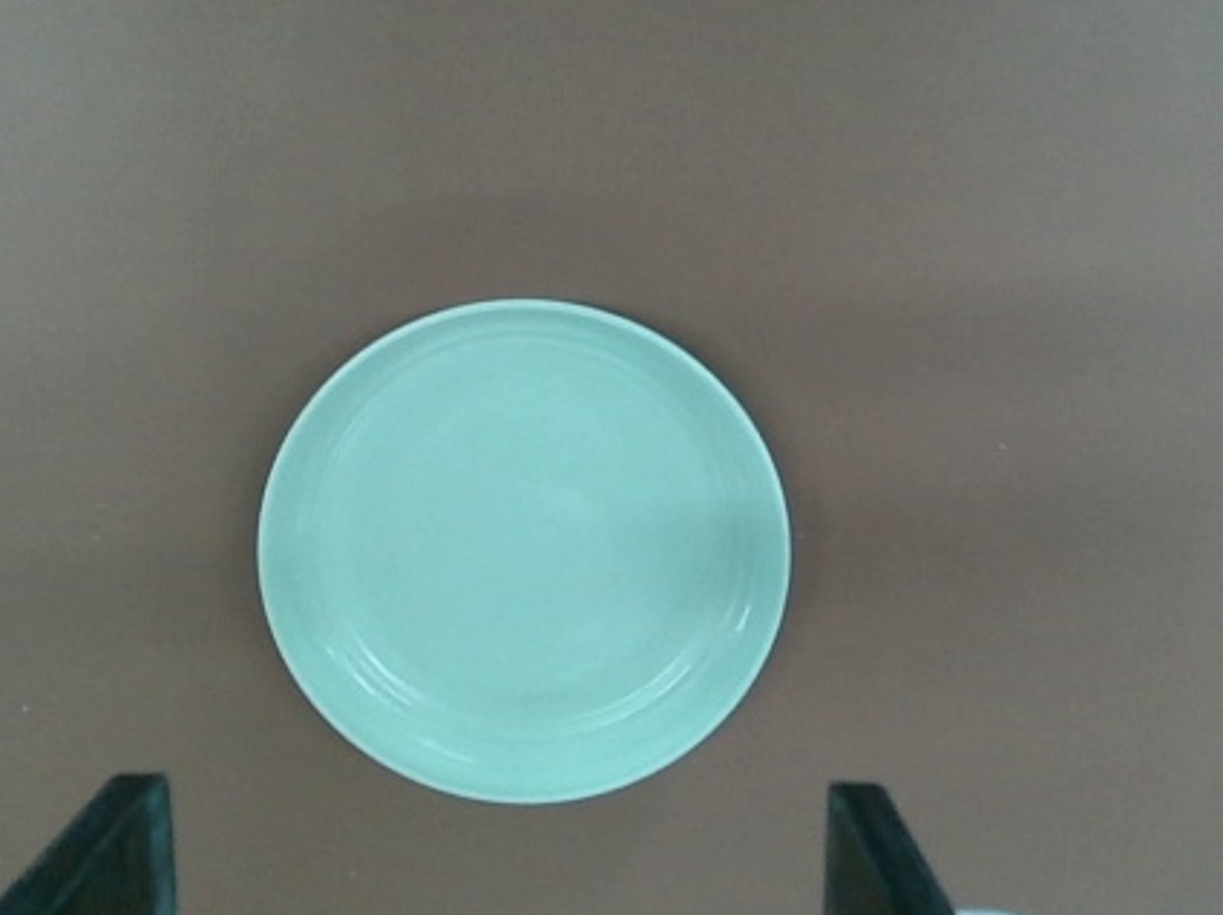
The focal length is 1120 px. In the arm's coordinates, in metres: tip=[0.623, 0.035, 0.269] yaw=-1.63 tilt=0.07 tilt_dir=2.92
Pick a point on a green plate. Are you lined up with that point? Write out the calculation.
Green plate: at (525, 548)
Where the gripper would land: (555, 429)
Offset right in the picture ≈ -0.012 m
Offset up in the picture ≈ -0.048 m
Picture right, in the arm's axes = (cos(yaw), sin(yaw)) = (cos(-1.63), sin(-1.63)) = (-0.059, -0.998)
Picture up, in the arm's axes = (-sin(yaw), cos(yaw)) = (0.998, -0.059)
Move = offset right · picture right + offset up · picture up = -0.012 · (-0.059, -0.998) + (-0.048) · (0.998, -0.059) = (-0.047, 0.015) m
Target = tip + move = (0.623, 0.035) + (-0.047, 0.015) = (0.576, 0.050) m
Distance to move = √((-0.047)² + 0.015²) = 0.049 m
Lined up (within 0.02 m)? 0.049 ≥ 0.02, so no
